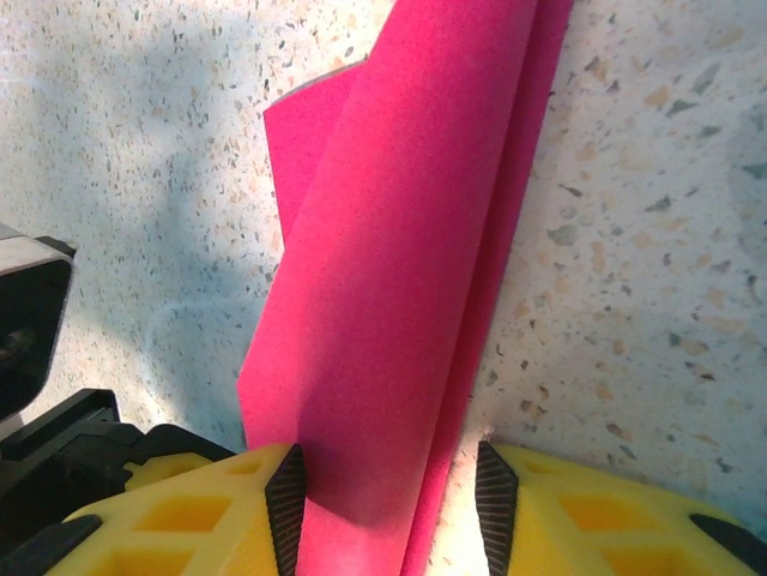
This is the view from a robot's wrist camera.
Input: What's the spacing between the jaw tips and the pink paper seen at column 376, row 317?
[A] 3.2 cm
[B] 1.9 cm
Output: A
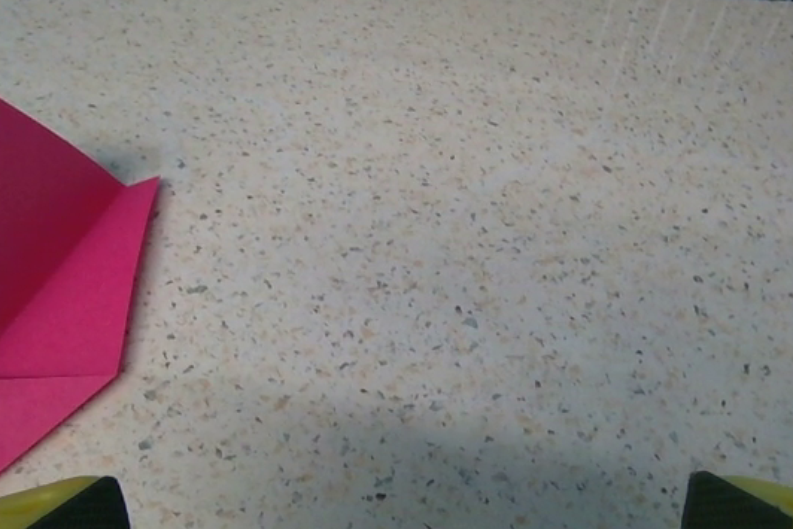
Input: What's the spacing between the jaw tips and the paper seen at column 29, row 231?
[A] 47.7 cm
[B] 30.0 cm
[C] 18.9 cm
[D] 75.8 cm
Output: C
